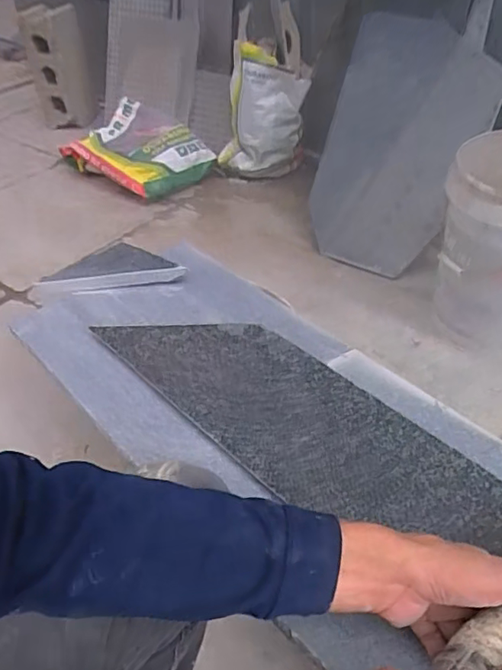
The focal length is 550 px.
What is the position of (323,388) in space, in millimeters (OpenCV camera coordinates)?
(88, 67, 660)

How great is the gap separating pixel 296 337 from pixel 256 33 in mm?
1552

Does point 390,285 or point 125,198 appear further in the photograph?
point 125,198

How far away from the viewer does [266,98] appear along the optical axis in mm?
1886

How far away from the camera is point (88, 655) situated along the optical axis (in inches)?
14.85

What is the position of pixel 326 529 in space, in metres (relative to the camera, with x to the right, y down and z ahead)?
(0.051, 0.132, 0.357)

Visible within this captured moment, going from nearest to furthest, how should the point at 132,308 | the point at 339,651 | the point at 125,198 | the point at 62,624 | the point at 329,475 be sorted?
the point at 62,624, the point at 339,651, the point at 329,475, the point at 132,308, the point at 125,198

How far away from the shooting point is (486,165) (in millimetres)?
1228

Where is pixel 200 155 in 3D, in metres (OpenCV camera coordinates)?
(-0.173, -0.612, 1.993)

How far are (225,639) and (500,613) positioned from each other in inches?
20.49

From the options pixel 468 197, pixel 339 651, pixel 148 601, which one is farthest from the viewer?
pixel 468 197

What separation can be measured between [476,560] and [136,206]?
1.84 meters

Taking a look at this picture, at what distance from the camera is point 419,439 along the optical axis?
23.25 inches

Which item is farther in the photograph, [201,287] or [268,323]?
[201,287]

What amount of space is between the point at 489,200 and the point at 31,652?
1.03 m

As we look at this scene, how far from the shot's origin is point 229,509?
0.35 m

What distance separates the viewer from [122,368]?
728 millimetres

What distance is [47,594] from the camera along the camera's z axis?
0.32m

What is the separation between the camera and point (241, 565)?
0.34 m

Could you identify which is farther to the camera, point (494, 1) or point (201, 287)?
point (494, 1)

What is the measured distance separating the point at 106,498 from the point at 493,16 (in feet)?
5.27

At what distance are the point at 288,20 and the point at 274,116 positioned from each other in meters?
0.28

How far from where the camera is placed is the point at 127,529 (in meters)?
0.32
